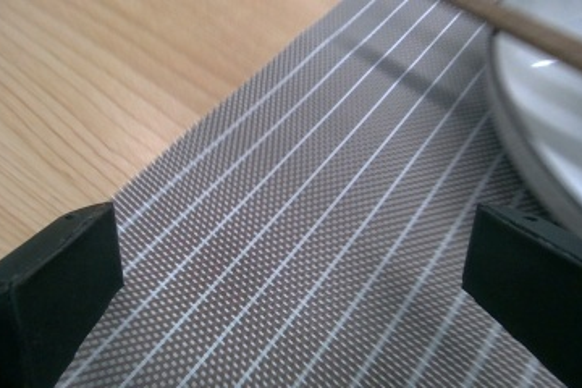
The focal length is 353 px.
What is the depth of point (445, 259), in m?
0.12
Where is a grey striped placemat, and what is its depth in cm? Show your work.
Position in the image: (306, 243)
Opposite edges: (117, 194), (522, 194)
Apparent span = 522 - 117 = 405 px
Physical span: about 15.2 cm
Depth = focal length * physical span / apparent span = 353 * 15.2 / 405 = 13.2 cm
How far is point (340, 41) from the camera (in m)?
0.17
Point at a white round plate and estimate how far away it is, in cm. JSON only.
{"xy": [557, 138], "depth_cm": 13.3}
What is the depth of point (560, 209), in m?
0.10
